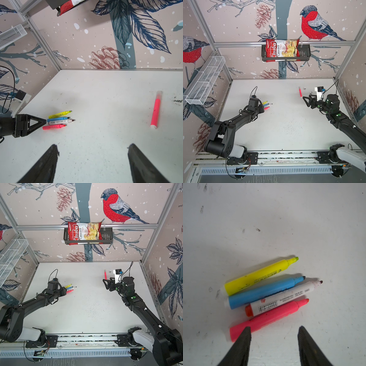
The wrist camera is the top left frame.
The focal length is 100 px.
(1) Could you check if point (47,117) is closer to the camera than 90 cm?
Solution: yep
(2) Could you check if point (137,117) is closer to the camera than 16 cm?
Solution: nope
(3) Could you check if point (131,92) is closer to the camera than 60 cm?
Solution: yep
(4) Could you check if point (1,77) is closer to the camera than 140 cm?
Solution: yep
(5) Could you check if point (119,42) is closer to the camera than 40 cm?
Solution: nope
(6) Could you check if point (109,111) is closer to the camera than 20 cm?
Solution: nope
